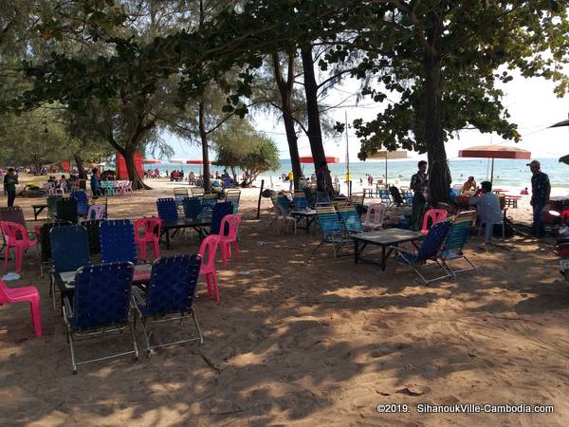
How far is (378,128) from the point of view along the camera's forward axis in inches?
518

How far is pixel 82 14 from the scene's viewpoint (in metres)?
12.1

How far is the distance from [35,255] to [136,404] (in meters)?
6.27

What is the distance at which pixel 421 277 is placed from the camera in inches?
255

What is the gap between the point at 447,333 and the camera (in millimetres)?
4637

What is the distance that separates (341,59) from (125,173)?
2664 centimetres

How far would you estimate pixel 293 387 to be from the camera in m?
3.60

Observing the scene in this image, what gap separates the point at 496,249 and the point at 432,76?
4.16 m

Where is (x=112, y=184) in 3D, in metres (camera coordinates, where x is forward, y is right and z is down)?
(24.64, -8.97, -1.51)

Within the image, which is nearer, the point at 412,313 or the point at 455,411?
the point at 455,411

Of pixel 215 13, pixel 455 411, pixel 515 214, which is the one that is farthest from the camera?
pixel 515 214

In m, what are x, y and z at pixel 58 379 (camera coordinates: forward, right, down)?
(3.79, -1.81, 1.33)

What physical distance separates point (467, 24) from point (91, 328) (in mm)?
9781

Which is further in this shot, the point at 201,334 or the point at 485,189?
the point at 485,189

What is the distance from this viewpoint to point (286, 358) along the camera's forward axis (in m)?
4.16

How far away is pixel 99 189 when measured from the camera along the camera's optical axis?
68.5 feet

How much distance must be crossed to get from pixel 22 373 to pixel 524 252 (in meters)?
8.02

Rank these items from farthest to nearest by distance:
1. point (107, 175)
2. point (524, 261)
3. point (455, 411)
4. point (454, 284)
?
1. point (107, 175)
2. point (524, 261)
3. point (454, 284)
4. point (455, 411)

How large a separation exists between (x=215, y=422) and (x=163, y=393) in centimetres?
61

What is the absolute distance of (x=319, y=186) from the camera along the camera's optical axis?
45.3 feet

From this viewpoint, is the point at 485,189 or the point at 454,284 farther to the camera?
the point at 485,189

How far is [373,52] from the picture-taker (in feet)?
39.2

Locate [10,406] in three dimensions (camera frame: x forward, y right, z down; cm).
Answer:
(335, -194, 137)
